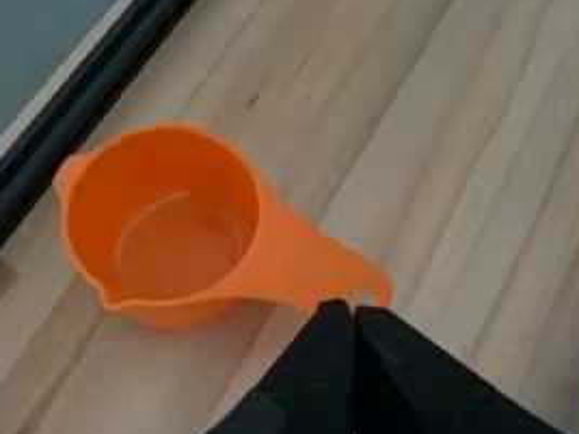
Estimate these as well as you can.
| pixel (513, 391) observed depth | 31.4 centimeters |
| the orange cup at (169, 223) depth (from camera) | 34.7 centimeters |
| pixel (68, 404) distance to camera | 31.2 centimeters |
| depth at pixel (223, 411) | 31.1 centimeters |
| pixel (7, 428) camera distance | 30.8 centimeters |
